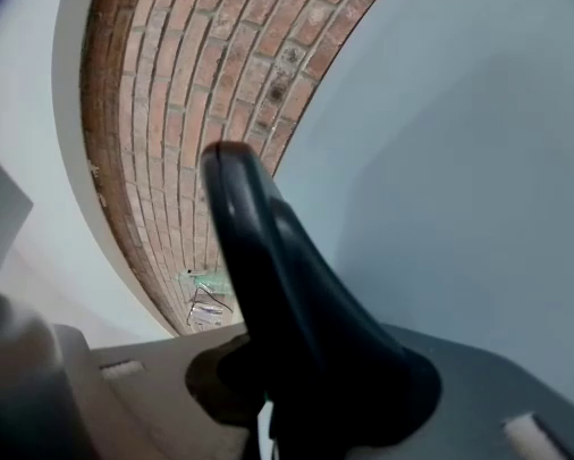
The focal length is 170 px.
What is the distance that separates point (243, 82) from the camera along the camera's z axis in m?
0.331

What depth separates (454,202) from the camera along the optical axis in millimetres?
80

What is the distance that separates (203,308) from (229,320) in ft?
0.426

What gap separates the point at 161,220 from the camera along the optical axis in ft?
2.130

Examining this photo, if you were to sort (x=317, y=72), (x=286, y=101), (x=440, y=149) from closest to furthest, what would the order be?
(x=440, y=149), (x=317, y=72), (x=286, y=101)

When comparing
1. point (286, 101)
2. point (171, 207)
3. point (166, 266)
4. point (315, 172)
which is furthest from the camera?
point (166, 266)

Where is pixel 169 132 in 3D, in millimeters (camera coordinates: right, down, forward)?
(-332, -266, 407)

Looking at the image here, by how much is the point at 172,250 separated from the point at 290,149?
0.749 m

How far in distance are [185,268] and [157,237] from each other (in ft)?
0.863

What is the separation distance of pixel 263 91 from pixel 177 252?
0.794 metres

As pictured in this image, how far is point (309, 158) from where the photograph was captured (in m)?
0.294

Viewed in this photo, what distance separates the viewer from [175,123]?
0.391 metres

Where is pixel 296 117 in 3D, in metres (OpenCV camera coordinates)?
(0.017, -0.283, 0.392)

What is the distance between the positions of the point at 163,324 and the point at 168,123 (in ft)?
6.923

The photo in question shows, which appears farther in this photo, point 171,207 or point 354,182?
point 171,207

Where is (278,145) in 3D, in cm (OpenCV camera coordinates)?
(-2.7, -22.9, 45.0)

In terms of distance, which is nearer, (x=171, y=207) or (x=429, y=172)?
(x=429, y=172)

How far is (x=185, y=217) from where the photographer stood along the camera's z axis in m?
0.638

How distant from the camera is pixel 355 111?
18.6 cm

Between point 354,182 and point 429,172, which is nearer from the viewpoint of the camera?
point 429,172

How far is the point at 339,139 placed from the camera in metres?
0.213

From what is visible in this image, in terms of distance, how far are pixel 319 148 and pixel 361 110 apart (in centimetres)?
9.7

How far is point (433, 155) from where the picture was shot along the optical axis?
9.4 cm
